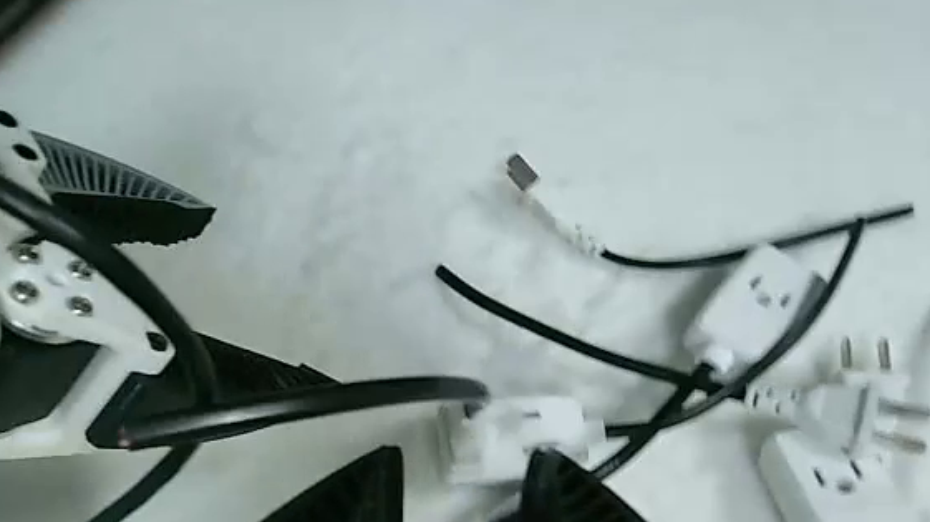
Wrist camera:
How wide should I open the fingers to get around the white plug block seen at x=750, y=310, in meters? Around 0.026m, I'd say.
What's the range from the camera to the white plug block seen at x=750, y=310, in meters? I'd estimate 0.263m.
